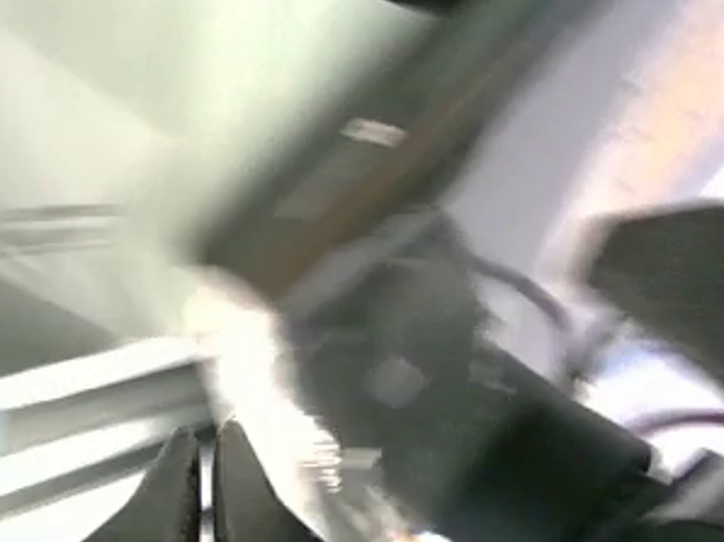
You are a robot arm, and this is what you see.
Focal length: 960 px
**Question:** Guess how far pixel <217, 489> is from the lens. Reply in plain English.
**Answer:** The distance from the camera to pixel <217, 489> is 0.115 meters.

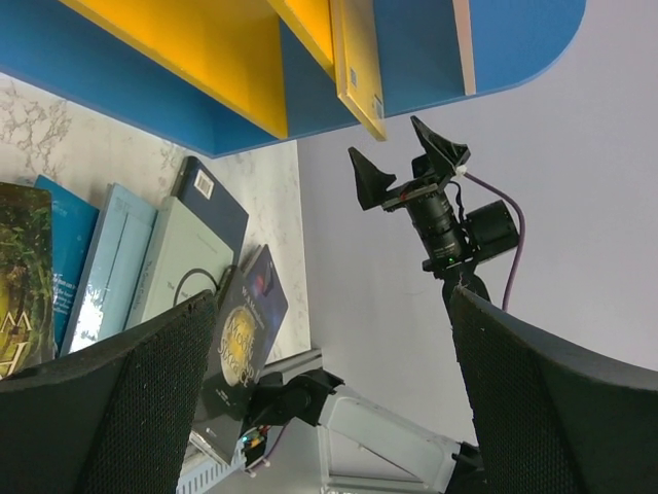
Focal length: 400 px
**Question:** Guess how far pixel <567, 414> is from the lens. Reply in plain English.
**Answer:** The distance from the camera to pixel <567, 414> is 0.072 meters.

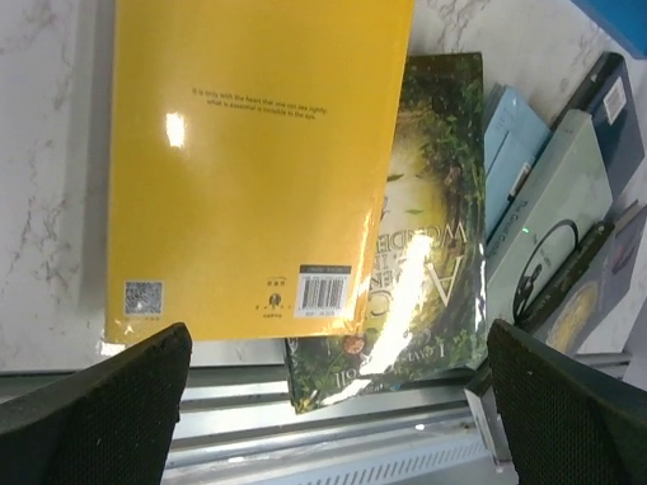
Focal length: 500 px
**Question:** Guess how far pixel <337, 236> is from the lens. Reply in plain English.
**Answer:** The distance from the camera to pixel <337, 236> is 0.290 meters.

